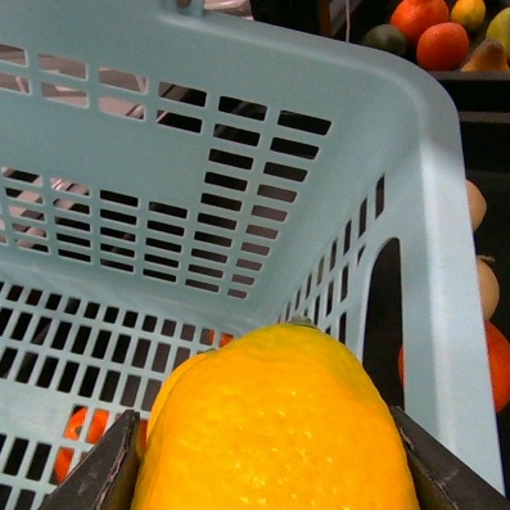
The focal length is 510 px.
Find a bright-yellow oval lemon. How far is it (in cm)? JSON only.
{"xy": [271, 502], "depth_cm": 7.0}
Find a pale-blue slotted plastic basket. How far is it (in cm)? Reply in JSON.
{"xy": [125, 104], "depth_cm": 25.9}
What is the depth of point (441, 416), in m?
0.14
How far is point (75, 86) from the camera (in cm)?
24.2
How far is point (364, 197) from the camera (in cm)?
24.4
